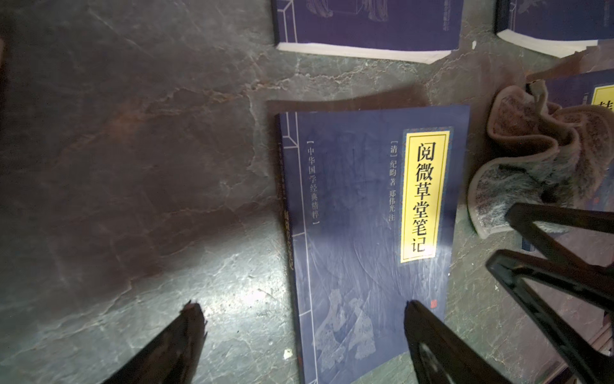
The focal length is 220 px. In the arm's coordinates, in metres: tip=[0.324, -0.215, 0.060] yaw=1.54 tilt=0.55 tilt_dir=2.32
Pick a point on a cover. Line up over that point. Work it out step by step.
Cover: pixel (365, 232)
Spot straight below the gripper: (273, 266)
Error right in the picture ≈ 0.068 m
Error up in the picture ≈ 0.015 m
Picture right, in the arm's axes = (cos(yaw), sin(yaw)) = (cos(1.54), sin(1.54)) = (0.031, 1.000)
Picture up, in the arm's axes = (-sin(yaw), cos(yaw)) = (-1.000, 0.031)
Move = error right × picture right + error up × picture up = 0.068 × (0.031, 1.000) + 0.015 × (-1.000, 0.031) = (-0.013, 0.068) m
Goal = tip + move = (0.324, -0.215) + (-0.013, 0.068) = (0.311, -0.147) m
Length of the move = √((-0.013)² + 0.068²) = 0.069 m
Lined up before moving (within 0.02 m)? 0.069 ≥ 0.02, so no
